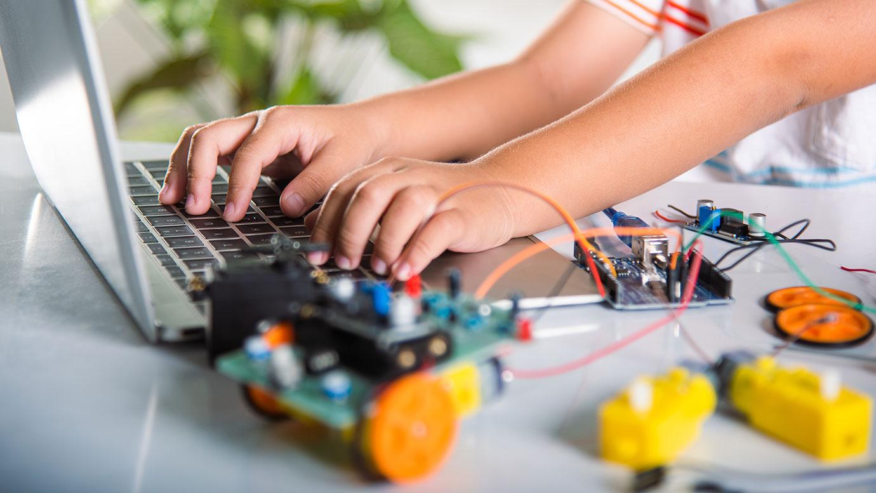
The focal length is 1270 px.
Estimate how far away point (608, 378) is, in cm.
52.4
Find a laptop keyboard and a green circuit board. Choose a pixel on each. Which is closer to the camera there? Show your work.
Laptop keyboard: at (210, 229), depth ~ 70.2 cm
Green circuit board: at (345, 412), depth ~ 43.5 cm
Depths: 43.5 < 70.2
Closer: green circuit board
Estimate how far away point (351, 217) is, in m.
0.606
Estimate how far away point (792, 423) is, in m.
0.469
